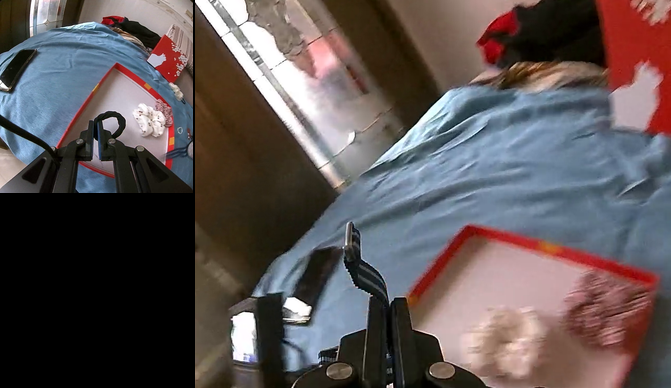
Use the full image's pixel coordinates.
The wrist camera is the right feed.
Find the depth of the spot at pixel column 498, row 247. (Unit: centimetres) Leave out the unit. 41.3
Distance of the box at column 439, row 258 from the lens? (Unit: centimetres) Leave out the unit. 41.7
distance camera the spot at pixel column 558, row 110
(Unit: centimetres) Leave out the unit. 59.4
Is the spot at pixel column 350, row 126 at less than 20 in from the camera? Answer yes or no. No
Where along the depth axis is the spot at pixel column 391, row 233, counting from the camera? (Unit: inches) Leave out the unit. 21.2
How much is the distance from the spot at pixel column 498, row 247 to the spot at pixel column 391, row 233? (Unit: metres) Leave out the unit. 0.200
